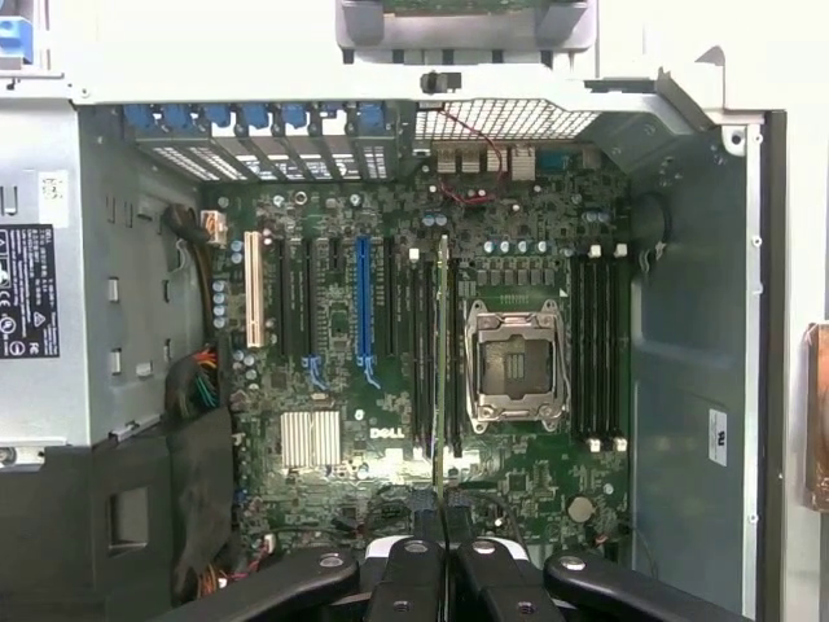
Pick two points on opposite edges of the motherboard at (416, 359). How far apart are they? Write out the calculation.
True span ≈ 31.1 cm
Endpoints: (230, 374), (628, 342)
Apparent span = √((628 - 230)² + (374 - 342)²) = 399 px
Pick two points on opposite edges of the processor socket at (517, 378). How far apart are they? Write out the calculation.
True span ≈ 8.4 cm
Endpoints: (516, 313), (518, 422)
Apparent span = √((518 - 516)² + (422 - 313)²) = 109 px
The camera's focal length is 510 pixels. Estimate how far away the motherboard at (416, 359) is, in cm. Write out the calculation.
Distance from the camera = focal length · true span / apparent span = 510 · 31.1 / 399 = 39.8 cm
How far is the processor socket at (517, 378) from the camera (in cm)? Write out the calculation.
Distance from the camera = focal length · true span / apparent span = 510 · 8.4 / 109 = 39.3 cm
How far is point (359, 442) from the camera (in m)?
0.398
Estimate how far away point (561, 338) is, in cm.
39.6
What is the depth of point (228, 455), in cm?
36.3
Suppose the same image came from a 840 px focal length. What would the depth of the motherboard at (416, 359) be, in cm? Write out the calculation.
Distance from the camera = focal length · true span / apparent span = 840 · 31.1 / 399 = 65.5 cm
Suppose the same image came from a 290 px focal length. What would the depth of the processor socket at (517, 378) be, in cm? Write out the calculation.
Distance from the camera = focal length · true span / apparent span = 290 · 8.4 / 109 = 22.3 cm
